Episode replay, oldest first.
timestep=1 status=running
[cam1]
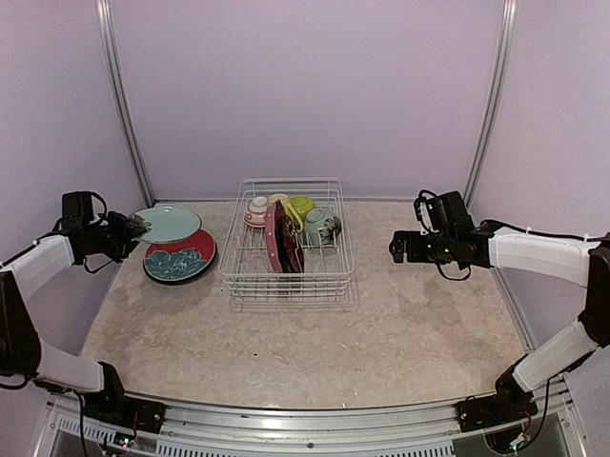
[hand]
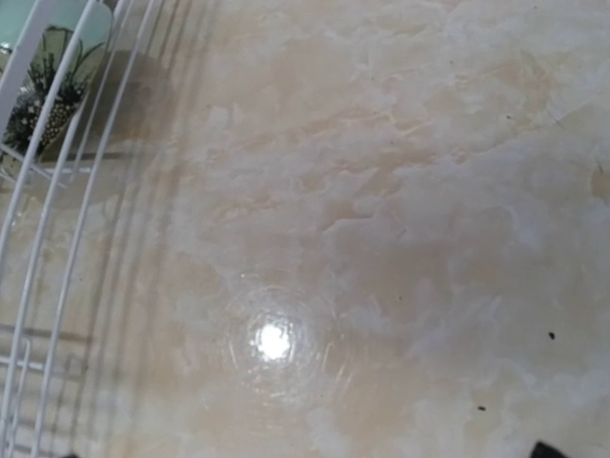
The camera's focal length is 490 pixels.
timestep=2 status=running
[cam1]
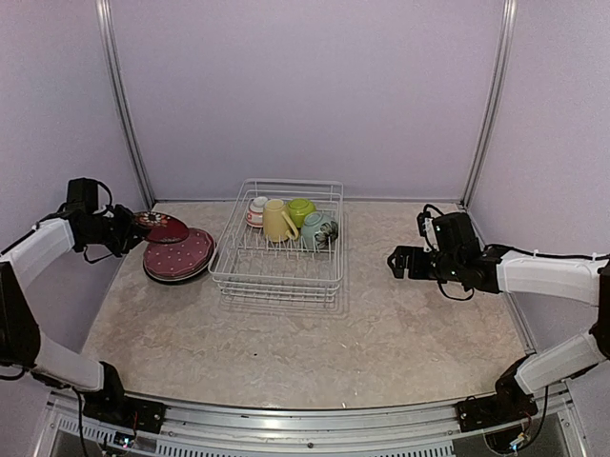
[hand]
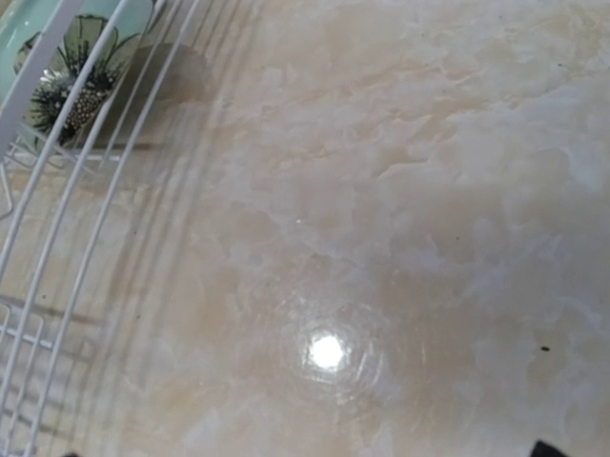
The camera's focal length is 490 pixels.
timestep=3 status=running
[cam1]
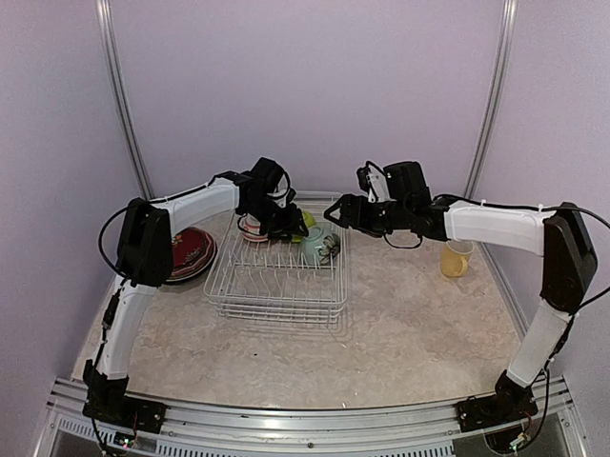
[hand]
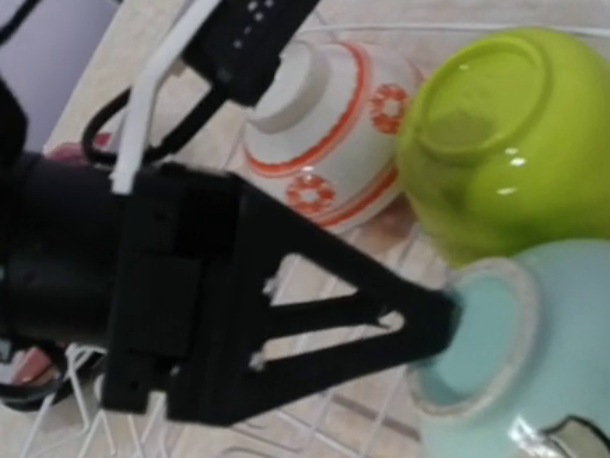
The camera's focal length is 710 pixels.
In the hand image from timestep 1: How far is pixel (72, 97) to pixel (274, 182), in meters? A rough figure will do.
0.11
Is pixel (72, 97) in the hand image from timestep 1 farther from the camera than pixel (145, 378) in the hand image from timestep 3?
Yes.
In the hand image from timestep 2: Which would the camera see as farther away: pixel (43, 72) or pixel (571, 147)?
pixel (571, 147)
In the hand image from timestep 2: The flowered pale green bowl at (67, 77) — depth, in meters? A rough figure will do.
0.23
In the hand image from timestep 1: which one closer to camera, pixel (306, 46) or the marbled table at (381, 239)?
marbled table at (381, 239)
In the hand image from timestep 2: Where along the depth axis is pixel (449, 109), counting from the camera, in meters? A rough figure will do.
0.25
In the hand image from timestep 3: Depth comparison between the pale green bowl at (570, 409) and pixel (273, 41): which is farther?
pixel (273, 41)
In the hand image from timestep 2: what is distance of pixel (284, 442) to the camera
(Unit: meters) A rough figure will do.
0.21
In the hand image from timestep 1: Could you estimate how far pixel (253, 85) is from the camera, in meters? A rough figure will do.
0.29
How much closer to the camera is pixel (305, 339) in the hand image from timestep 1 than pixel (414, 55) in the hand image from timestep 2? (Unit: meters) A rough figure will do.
0.04
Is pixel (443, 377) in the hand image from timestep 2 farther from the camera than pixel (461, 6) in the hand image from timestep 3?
No.
